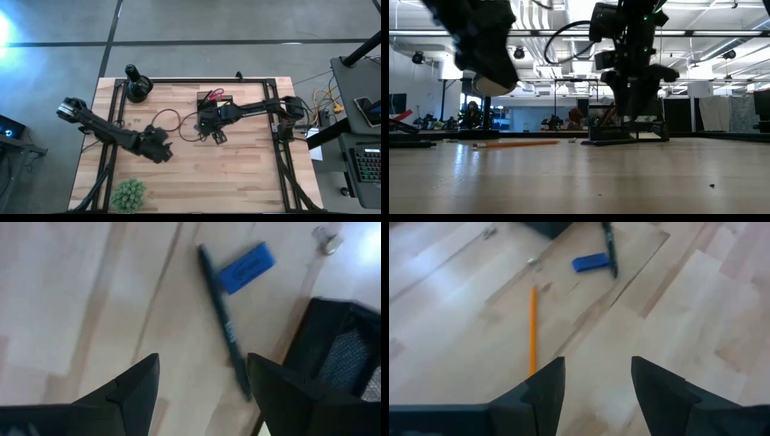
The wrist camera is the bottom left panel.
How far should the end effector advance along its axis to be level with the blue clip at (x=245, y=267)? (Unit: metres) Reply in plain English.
The blue clip at (x=245, y=267) lies ahead of the gripper tips, along the gripper axis, by 0.071 metres.
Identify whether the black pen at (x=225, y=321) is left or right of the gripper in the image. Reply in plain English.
With the gripper as reference, the black pen at (x=225, y=321) sits to the right.
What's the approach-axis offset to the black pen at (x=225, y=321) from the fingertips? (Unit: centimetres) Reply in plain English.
The gripper's remaining advance to be level with the black pen at (x=225, y=321) is 6.3 centimetres.
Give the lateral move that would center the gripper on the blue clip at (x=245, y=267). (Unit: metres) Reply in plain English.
The lateral shift required before the jaws line up with the blue clip at (x=245, y=267) is 0.035 metres to the right.
